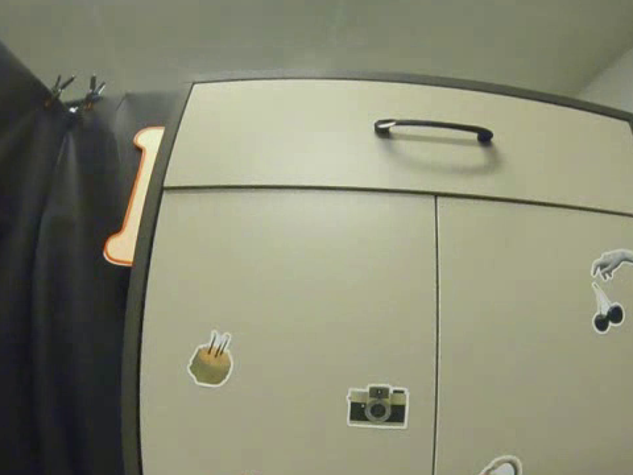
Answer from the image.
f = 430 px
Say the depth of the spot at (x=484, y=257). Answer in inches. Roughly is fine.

13 in

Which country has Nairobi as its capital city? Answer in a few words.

Kenya

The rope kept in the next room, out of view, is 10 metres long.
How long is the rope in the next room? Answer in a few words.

10 metres

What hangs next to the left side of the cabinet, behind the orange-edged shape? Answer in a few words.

A black sheet

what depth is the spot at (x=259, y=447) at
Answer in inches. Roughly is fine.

11 in

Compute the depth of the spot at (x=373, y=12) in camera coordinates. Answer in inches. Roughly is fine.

67 in

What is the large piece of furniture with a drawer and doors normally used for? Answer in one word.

Storage

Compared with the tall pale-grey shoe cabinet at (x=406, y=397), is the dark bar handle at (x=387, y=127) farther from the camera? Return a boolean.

True

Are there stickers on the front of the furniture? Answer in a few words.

Yes, there are several.

